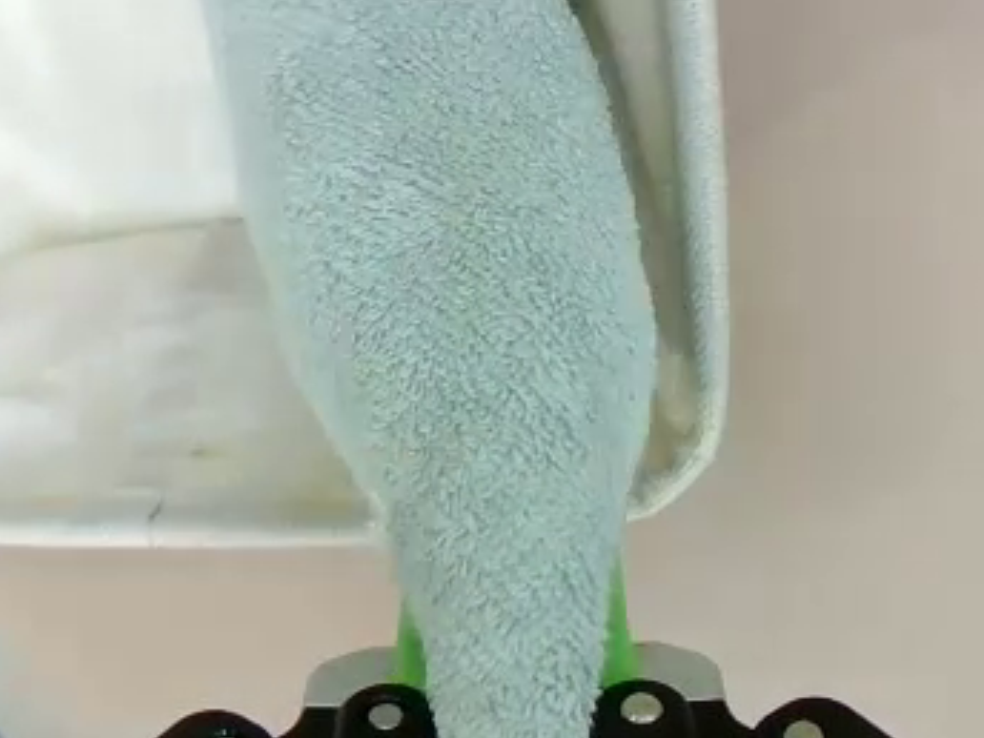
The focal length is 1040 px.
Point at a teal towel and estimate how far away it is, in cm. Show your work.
Pixel: (436, 187)
Opposite edges: (282, 322), (637, 233)
Apparent size = sqrt((637 - 282)^2 + (322 - 233)^2) = 366 px
Physical size: about 5.2 cm
Distance = focal length * physical size / apparent size = 1040 * 5.2 / 366 = 14.8 cm
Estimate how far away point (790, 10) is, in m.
0.297
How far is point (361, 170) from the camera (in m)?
0.143
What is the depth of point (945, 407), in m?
0.378
